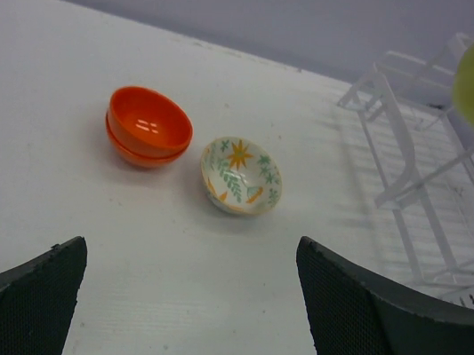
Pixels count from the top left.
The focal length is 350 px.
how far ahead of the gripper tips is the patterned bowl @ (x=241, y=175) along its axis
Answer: 0.297 meters
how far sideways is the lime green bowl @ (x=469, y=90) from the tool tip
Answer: right: 0.233 meters
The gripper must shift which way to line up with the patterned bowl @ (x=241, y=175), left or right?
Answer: right
